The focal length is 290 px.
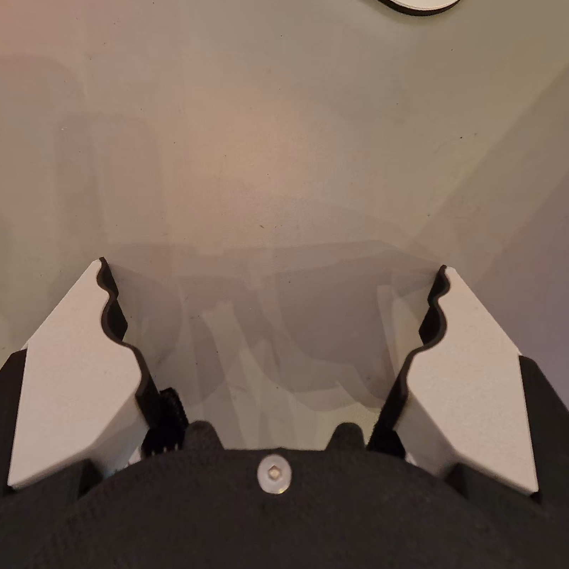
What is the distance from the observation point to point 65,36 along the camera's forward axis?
5.94 inches

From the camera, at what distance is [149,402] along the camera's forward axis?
7.0 cm

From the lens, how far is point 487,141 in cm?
15.4

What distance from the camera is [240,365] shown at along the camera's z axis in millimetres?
132

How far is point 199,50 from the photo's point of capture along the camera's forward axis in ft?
0.505

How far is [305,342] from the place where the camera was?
0.135 metres

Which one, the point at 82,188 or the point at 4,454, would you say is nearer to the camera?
the point at 4,454

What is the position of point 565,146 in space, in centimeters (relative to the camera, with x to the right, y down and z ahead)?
(14.8, -7.3, 15.6)

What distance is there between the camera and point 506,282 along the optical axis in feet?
0.472

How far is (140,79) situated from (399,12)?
5.97 inches

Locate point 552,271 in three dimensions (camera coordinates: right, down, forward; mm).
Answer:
(130, -7, 146)

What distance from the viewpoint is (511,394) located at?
71mm

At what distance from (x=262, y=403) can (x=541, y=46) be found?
9.69 inches

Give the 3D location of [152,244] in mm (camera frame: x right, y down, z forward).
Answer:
(-66, -20, 138)

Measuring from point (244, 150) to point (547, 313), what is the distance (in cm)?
17.0

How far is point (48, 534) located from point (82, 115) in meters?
0.179

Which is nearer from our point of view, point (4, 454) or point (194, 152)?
point (4, 454)

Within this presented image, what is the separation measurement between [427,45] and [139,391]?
218 millimetres

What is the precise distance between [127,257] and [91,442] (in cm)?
9.9

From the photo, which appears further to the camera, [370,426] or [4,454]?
[370,426]

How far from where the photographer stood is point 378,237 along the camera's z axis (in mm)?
144
